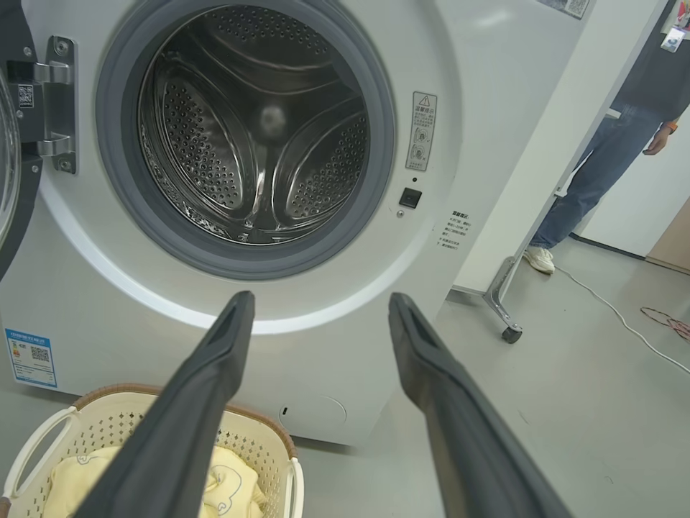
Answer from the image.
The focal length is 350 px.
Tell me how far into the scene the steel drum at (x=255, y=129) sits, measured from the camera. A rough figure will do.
41cm.
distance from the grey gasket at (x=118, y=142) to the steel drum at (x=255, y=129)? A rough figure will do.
15cm.
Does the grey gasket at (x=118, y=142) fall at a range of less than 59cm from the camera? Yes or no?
Yes.
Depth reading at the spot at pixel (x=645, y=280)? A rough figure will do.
249cm.
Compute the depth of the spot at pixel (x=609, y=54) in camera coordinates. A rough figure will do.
95cm.
